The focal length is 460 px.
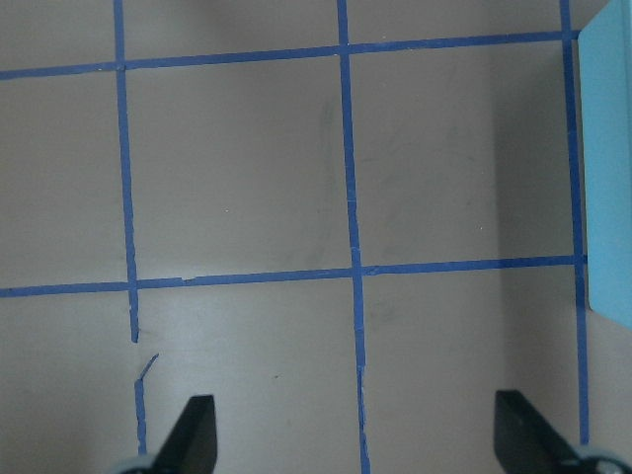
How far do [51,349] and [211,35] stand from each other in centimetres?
38.9

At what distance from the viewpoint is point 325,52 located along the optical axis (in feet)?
1.615

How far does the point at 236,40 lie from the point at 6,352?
431 mm

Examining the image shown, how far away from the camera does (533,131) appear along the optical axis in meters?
0.488

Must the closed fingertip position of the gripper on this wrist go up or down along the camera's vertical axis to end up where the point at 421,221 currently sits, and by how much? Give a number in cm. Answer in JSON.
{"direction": "up", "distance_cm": 7.4}

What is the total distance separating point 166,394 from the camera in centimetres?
51.0

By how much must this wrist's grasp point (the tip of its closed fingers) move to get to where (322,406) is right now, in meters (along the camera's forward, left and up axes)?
(0.345, 0.007, -0.129)

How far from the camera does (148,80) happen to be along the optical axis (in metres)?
0.498

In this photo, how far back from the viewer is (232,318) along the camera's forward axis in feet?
1.656

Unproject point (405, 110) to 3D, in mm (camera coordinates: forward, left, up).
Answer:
(492, -93, 136)

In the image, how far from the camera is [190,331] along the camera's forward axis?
50.7 cm

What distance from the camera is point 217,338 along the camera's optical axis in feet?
1.660

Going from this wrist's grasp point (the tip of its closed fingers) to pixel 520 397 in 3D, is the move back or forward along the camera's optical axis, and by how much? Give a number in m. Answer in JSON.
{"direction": "back", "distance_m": 0.022}

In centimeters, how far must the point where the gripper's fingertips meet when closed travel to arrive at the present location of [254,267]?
35.3

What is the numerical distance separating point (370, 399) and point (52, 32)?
1.745ft

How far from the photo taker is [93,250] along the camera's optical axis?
19.95 inches

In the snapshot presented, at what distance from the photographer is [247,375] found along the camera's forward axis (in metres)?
0.506

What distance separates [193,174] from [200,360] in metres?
0.206

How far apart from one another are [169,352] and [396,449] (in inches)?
10.72

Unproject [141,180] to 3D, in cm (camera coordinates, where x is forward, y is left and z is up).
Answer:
(50.2, 19.3, 6.2)

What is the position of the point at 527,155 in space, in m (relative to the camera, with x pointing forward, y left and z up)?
(0.489, -0.224, 0.087)

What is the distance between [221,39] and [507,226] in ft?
1.203
